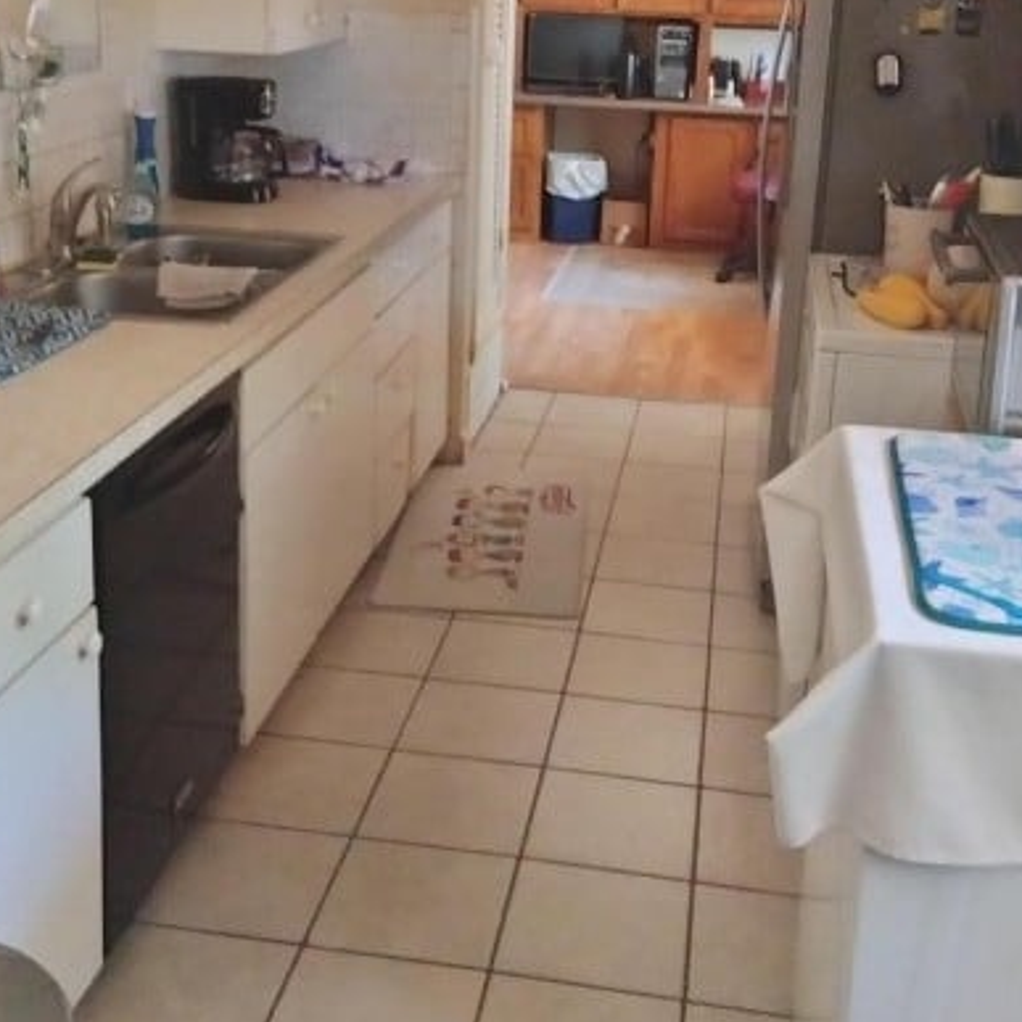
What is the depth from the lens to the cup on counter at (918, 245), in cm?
321.1
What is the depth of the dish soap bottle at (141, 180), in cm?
337.5
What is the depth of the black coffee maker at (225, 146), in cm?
364.6
